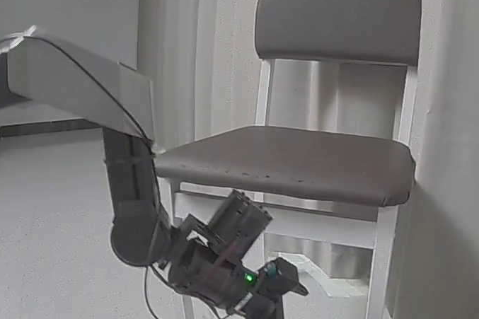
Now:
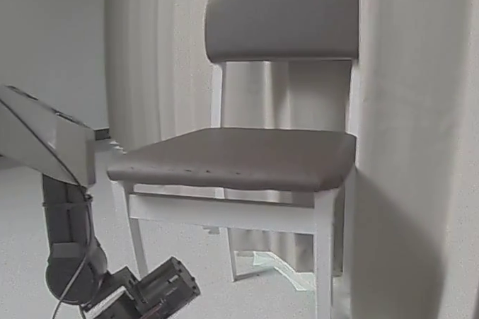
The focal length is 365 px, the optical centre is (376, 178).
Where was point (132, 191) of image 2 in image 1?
[178, 189]
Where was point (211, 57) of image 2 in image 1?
[260, 53]
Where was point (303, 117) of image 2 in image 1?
[351, 122]
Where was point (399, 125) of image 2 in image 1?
[463, 140]
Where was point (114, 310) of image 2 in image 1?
moved
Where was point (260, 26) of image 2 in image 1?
[314, 26]
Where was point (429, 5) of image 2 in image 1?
out of view
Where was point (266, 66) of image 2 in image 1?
[314, 66]
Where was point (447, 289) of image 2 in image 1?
out of view
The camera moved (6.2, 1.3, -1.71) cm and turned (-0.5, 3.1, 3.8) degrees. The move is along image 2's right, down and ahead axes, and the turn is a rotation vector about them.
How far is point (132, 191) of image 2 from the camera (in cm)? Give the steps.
Same point in image 1: (178, 189)
Lens distortion: too large to triangulate
Depth by eye ≈ 49.7 cm
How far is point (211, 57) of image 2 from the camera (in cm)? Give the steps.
Same point in image 1: (260, 53)
Lens distortion: too large to triangulate
Depth by eye ≈ 77.5 cm
